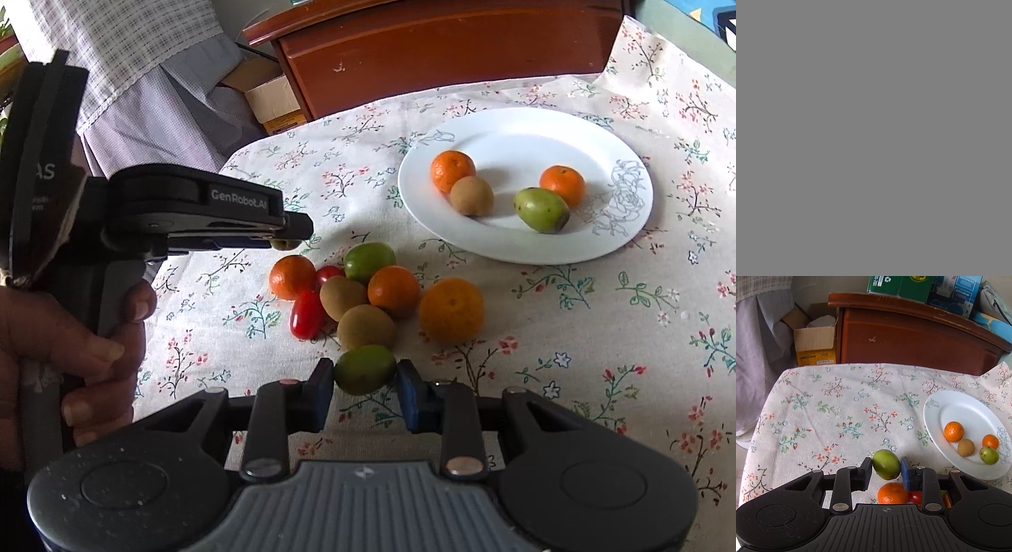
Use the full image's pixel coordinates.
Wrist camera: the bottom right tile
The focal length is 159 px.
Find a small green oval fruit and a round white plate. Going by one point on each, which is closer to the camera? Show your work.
Small green oval fruit: at (886, 464), depth ~ 14.9 cm
Round white plate: at (949, 407), depth ~ 29.6 cm
Compare the depths: 14.9 < 29.6
Closer to the camera: small green oval fruit
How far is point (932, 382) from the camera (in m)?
0.339
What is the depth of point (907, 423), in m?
0.253
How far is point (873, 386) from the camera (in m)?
0.299
